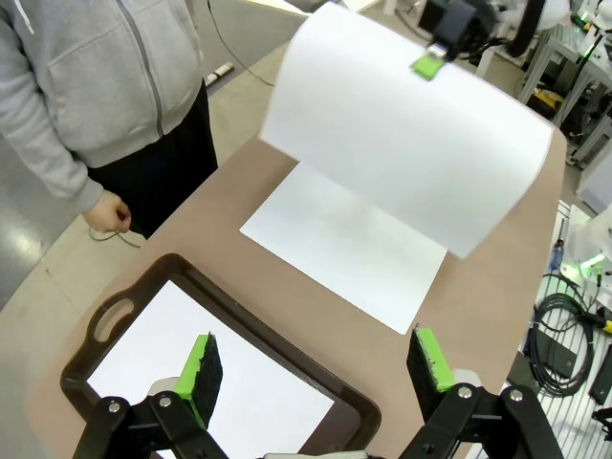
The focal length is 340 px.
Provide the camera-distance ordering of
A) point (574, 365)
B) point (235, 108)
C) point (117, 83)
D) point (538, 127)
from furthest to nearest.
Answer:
point (235, 108) > point (574, 365) > point (117, 83) > point (538, 127)

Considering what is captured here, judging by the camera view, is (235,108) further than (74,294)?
Yes

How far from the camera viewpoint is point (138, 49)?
16.49 inches

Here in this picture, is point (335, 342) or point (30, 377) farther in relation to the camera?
point (30, 377)

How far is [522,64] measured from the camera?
2.32m

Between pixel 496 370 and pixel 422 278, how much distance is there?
0.19 m

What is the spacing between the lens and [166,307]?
47.9cm

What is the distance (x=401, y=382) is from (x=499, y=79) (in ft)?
8.71

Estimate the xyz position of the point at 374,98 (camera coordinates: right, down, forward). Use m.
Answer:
(0.063, -0.147, 0.320)

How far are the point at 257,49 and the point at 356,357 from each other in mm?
2308

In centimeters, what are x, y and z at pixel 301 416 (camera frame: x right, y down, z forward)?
(-1.4, 22.9, 42.5)

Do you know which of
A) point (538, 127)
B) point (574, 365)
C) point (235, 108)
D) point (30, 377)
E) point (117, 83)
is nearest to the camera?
point (538, 127)

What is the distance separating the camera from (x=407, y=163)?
34.5cm

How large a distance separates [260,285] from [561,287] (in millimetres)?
713

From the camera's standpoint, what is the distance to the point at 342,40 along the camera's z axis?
0.31 m

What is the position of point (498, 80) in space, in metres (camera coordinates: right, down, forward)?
(1.451, -1.282, 2.189)

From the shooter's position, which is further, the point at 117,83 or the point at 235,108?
the point at 235,108

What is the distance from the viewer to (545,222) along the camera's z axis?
1.931ft

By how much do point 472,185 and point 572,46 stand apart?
2095mm

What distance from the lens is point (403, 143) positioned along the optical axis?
13.18 inches

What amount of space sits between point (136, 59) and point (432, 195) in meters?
0.47

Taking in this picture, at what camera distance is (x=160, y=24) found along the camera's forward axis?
1.406 feet

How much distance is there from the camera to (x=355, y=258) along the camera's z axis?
532 mm
